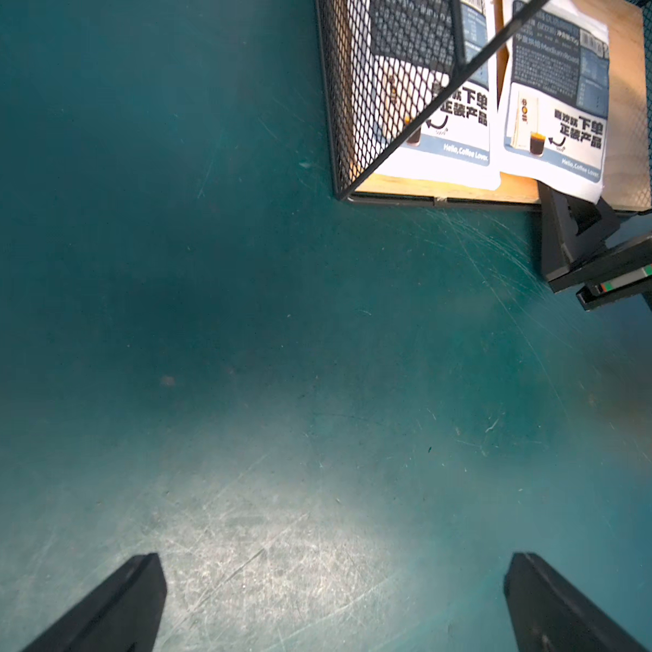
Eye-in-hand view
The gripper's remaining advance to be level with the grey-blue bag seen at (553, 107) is 21.3 cm.
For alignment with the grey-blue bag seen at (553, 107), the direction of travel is right.
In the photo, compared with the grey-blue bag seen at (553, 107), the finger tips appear lower.
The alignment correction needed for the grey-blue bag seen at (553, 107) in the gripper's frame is 14.1 cm right and 10.7 cm up.
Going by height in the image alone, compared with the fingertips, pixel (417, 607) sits lower.
